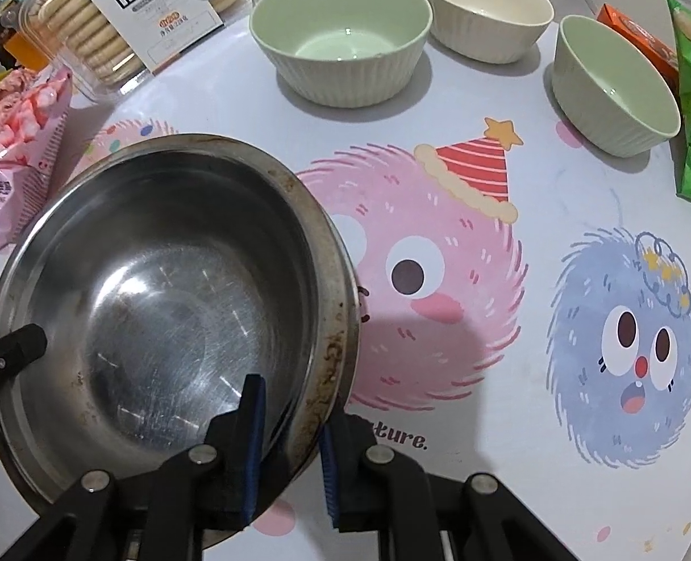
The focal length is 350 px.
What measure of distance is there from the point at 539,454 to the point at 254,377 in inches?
6.69

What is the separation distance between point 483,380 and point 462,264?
6.4 cm

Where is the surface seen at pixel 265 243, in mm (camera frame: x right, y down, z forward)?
(-34, -16, 147)

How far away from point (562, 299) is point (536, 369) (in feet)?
0.146

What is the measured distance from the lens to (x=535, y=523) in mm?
53

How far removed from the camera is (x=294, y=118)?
0.718 feet

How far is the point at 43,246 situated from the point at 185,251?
0.275ft

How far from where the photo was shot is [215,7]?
0.233 metres

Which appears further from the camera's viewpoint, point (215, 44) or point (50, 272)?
point (215, 44)

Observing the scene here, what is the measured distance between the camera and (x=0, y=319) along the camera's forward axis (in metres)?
0.115

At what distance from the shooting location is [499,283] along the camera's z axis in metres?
0.186

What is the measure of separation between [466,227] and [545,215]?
0.058 m

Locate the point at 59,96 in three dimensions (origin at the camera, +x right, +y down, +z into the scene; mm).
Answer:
(-213, -152, 175)

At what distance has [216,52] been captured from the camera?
24.4 centimetres

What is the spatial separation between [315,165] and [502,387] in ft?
0.559

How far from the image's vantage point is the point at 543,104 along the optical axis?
212mm

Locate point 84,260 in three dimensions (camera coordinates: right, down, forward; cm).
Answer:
(-14.0, -1.3, 15.0)

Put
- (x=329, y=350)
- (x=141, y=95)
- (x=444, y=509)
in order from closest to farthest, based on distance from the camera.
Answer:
(x=444, y=509) → (x=329, y=350) → (x=141, y=95)

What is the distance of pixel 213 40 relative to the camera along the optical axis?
0.817ft

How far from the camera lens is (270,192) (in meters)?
0.132

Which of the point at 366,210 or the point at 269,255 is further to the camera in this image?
the point at 366,210

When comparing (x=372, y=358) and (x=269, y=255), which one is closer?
(x=269, y=255)

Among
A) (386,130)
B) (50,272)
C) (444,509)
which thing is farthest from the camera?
(386,130)
